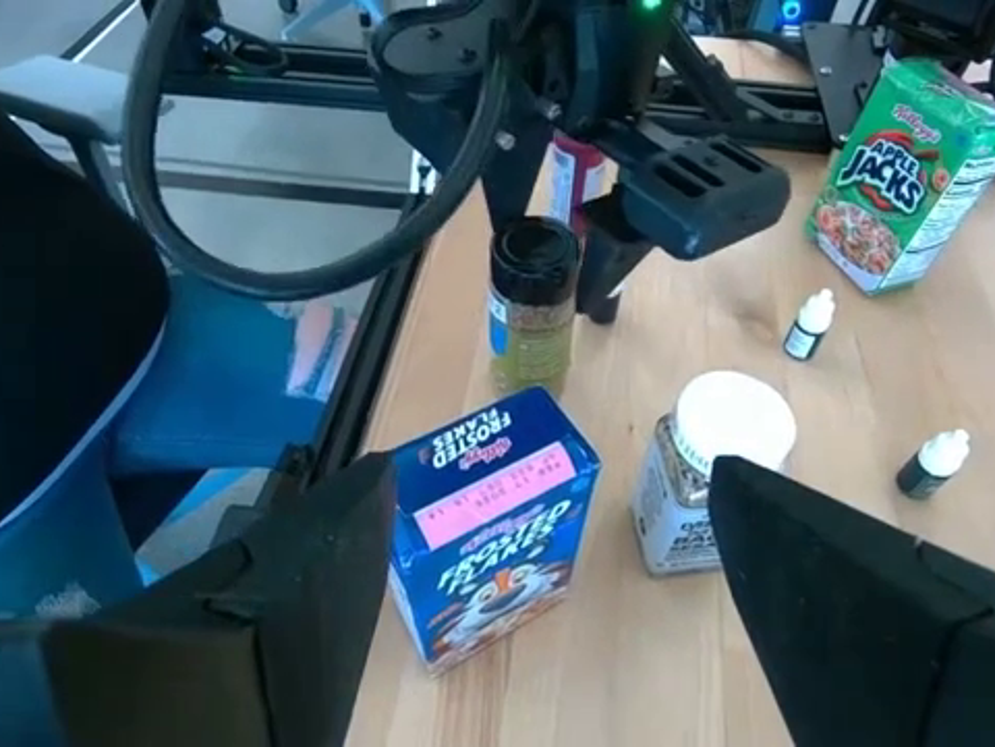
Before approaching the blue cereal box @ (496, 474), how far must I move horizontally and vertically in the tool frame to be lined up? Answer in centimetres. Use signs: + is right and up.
[-1.0, -5.1]

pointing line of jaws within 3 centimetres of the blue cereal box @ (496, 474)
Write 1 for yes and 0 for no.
0

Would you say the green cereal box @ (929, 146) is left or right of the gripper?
right

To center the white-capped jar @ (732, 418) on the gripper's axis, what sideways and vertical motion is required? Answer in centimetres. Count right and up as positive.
[+7.9, -5.0]

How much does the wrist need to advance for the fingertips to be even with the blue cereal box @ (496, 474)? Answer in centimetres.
9.6

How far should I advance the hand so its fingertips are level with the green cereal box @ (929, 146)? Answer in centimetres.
30.4

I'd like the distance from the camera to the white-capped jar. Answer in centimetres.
25.5

